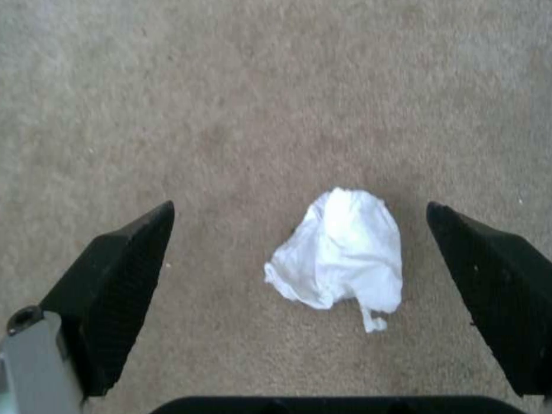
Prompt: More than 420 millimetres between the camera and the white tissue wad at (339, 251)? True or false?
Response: False.

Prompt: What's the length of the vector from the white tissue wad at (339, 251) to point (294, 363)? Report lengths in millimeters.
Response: The distance is about 74 millimetres.

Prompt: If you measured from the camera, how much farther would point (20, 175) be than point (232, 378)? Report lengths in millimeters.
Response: 51 millimetres, approximately.

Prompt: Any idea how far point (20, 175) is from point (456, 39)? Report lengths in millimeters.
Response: Best guess: 433 millimetres.

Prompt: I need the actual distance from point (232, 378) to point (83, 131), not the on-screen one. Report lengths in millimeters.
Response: That's roughly 225 millimetres.

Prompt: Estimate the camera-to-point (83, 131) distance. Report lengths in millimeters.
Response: The depth is 277 millimetres.

